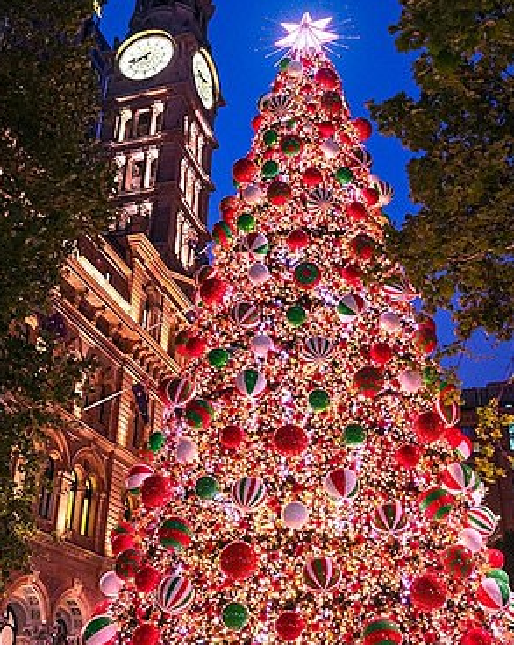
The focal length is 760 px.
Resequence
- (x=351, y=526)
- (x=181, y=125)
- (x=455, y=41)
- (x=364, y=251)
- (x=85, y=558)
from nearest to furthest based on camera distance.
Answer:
1. (x=455, y=41)
2. (x=351, y=526)
3. (x=364, y=251)
4. (x=85, y=558)
5. (x=181, y=125)

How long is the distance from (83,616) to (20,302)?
25.5 metres

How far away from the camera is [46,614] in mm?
31845

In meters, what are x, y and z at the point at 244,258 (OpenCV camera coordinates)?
(-0.21, -1.22, 14.95)

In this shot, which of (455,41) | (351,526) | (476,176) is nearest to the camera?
(455,41)

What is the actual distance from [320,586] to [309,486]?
1802mm

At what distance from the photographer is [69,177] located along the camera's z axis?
575 inches

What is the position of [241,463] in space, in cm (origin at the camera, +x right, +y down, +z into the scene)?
(-25, 243, 1296)

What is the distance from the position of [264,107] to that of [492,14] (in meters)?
7.62

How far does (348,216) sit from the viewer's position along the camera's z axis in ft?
49.2

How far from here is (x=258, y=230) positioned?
15.1 metres

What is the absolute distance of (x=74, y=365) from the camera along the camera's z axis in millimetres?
14359

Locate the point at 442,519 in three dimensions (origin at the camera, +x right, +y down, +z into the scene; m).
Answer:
(3.06, 3.24, 12.13)

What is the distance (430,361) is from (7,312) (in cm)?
735

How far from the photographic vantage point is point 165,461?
1359cm

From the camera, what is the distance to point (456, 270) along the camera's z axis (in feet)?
37.0

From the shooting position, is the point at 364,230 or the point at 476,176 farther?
the point at 364,230

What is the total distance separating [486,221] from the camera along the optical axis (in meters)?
10.4

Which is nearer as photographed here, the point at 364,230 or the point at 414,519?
the point at 414,519

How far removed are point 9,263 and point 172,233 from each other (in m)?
43.4

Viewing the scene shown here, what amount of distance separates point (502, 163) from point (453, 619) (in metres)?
7.02

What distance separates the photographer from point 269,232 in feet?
49.7
